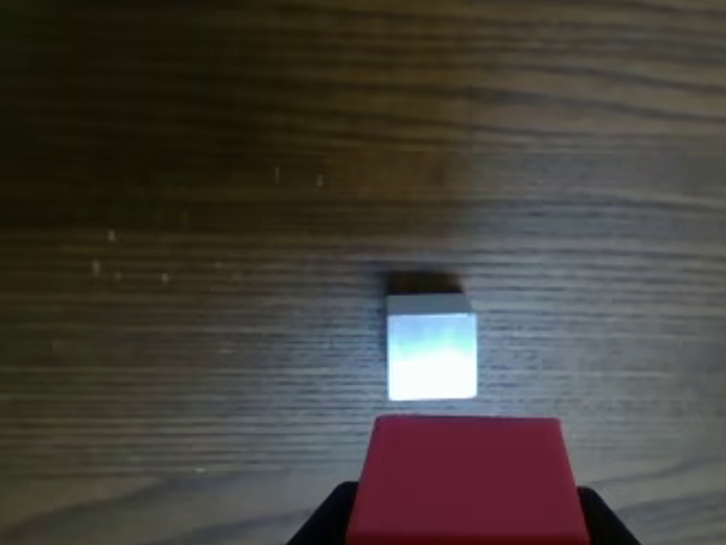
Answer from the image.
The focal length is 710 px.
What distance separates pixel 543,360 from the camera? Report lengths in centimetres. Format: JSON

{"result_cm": 23.3}

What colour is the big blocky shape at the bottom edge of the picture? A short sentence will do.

It is a deep red.

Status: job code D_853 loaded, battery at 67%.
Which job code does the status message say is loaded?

D_853

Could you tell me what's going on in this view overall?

The camera looks down on a brown surface with a streaky wood grain and a few pale specks on it. A small, shiny whitish cube sits below the middle, and a red blocky shape with black parts on either side comes in from the bottom edge.

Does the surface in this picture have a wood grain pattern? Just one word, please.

Yes

